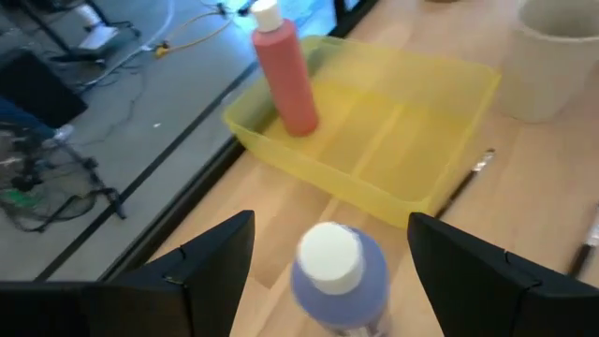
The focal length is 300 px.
In the photo, the cup seen at (552, 57) is found to the right of the gripper.
To line the gripper up with the white cap seen at (329, 248) in its own frame, it must move 2.1 centimeters down.
From the fingertips, the nearer of the red-labelled bottle seen at (275, 41) and the purple bottle seen at (340, 272) is the purple bottle.
Counting only the direction the gripper points, the cup seen at (552, 57) is ahead of the jaw tips by 18.5 centimeters.
The vertical component of the cup seen at (552, 57)'s offset from the gripper axis, in the wrist image, is 6.0 centimeters up.
Seen from the camera, the white cap seen at (329, 248) lies at a depth of 13.1 centimeters.
